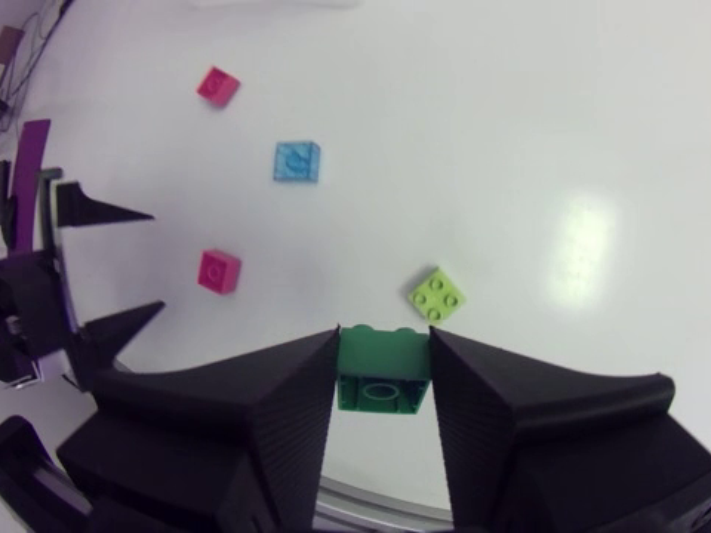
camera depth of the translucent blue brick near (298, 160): 25.3cm
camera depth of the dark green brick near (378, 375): 10.3cm
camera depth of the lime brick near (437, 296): 23.9cm
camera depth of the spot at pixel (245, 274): 29.8cm
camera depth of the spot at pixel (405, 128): 25.1cm
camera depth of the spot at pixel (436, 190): 25.0cm
